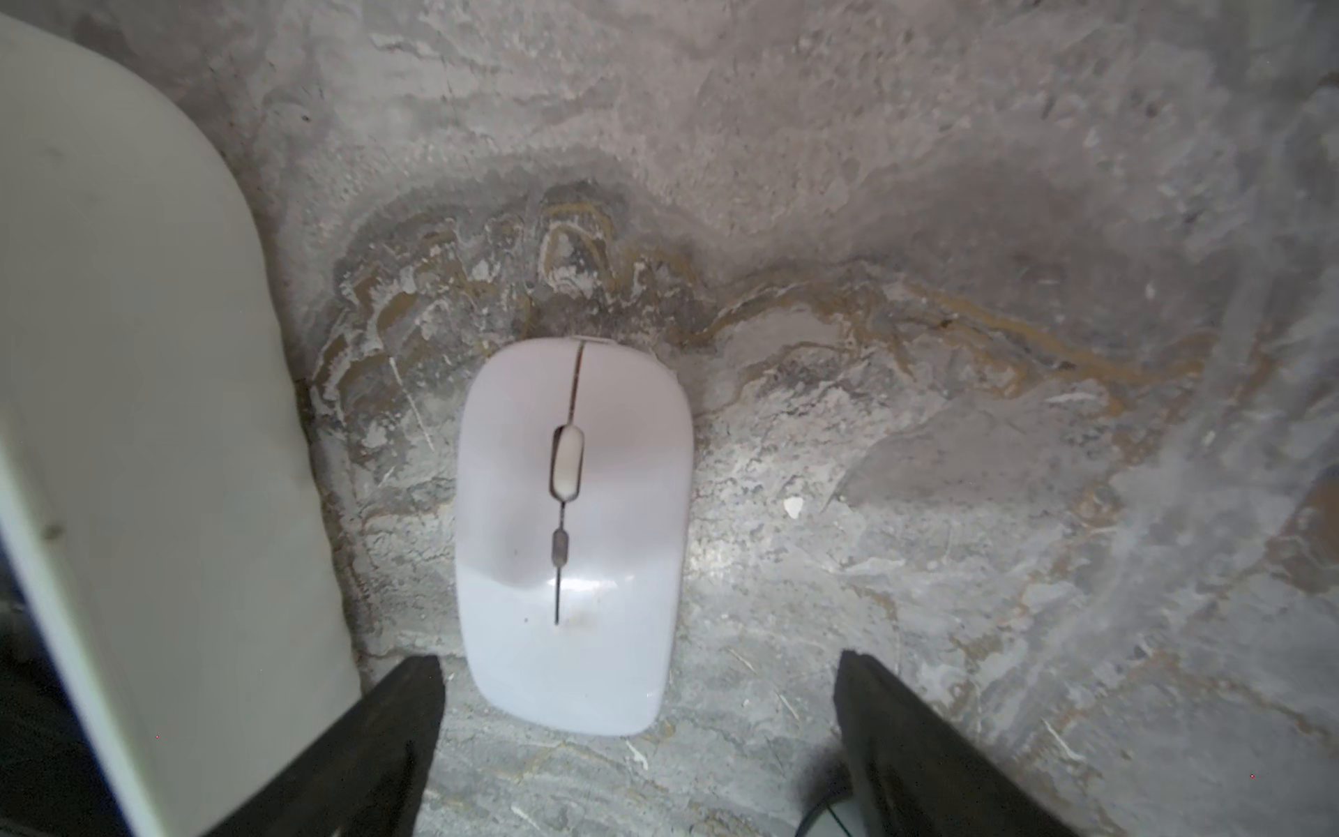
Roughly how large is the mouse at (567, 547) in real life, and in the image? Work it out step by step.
Actual size ≈ 10.3 cm
Edge pixels: (553, 727), (584, 337)
Size in the image = √((584 − 553)² + (727 − 337)²) = 391 px
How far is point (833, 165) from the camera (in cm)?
10.2
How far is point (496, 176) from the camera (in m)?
0.111
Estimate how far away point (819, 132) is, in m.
0.101
